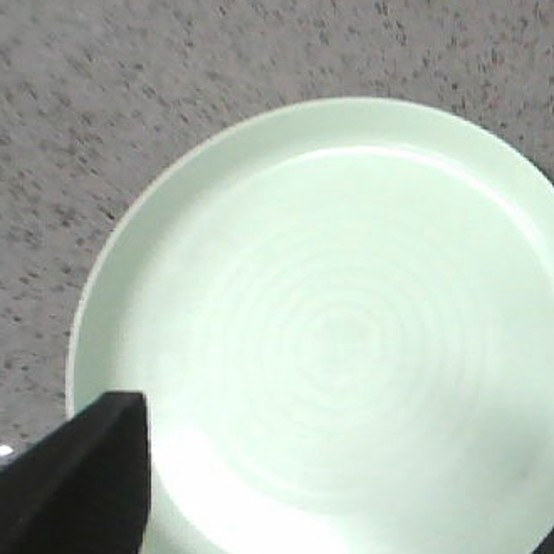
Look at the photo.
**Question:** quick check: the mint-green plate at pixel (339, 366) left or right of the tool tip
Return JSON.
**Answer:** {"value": "left"}

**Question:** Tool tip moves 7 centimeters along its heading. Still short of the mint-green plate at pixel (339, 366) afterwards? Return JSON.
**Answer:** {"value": true}

